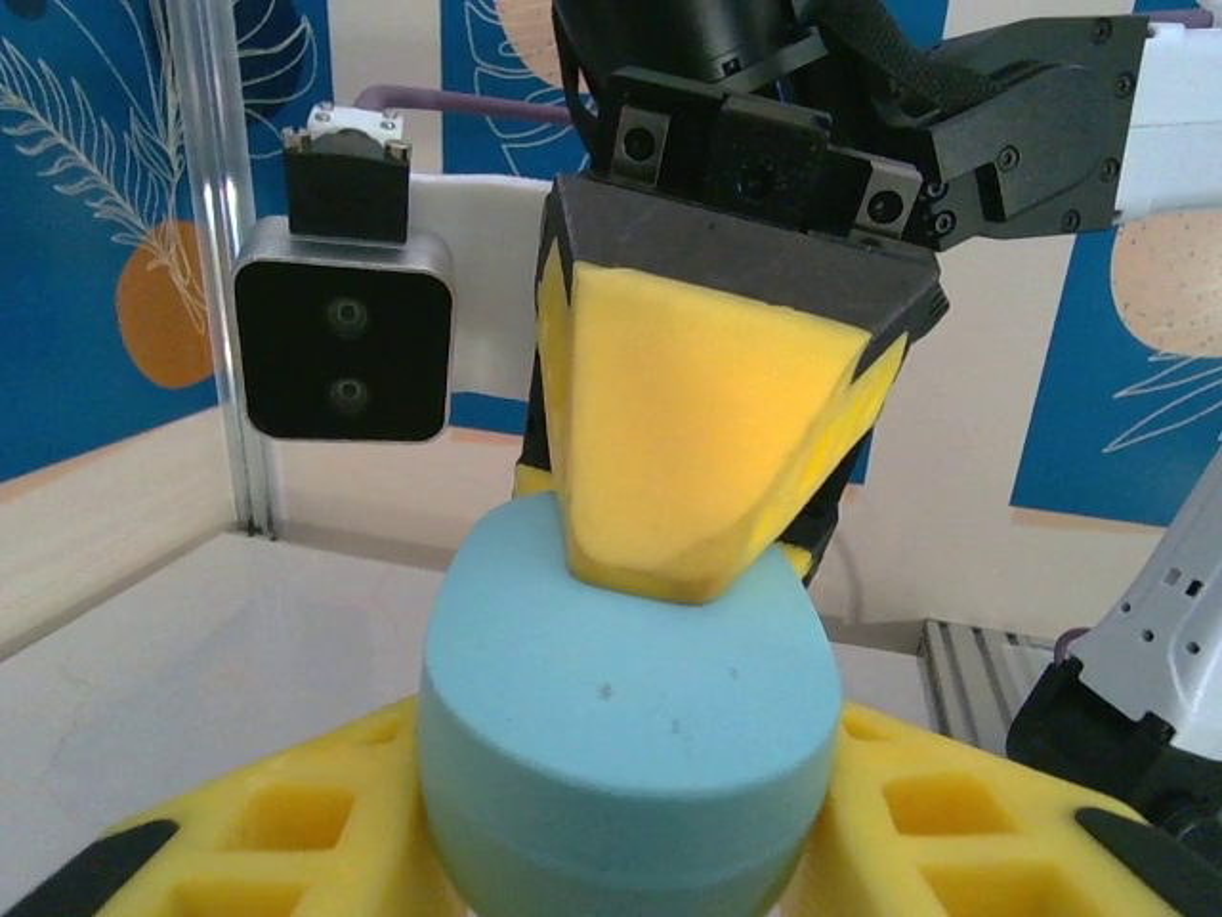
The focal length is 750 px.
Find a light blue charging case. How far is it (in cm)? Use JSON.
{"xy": [632, 746], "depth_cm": 6.2}
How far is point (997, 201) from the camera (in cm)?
19.5
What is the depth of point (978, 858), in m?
0.059
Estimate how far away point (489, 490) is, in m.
0.793
